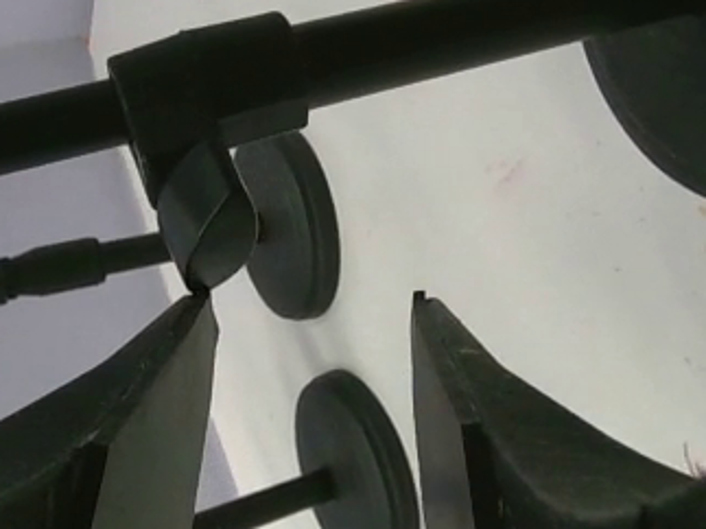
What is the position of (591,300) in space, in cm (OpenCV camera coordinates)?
(7.8, 1.2, 28.1)

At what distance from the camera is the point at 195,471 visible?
12.8 cm

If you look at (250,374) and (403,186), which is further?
(250,374)

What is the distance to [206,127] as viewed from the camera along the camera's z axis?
5.57 inches

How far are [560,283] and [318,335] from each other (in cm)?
21.4

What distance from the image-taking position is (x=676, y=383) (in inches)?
10.09

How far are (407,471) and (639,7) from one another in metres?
0.291

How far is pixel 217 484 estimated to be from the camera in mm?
705

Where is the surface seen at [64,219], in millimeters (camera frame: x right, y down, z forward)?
(-263, -41, 776)

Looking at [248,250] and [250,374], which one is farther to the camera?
[250,374]

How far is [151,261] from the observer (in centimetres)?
44.1

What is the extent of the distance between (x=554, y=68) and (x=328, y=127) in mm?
164

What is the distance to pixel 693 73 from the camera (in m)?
0.204

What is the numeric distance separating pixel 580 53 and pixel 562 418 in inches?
7.54

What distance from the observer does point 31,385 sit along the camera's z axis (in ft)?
2.299

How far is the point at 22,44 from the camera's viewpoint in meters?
0.844

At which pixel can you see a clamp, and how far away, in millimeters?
(202, 95), 142 millimeters

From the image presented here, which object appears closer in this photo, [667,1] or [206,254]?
[206,254]
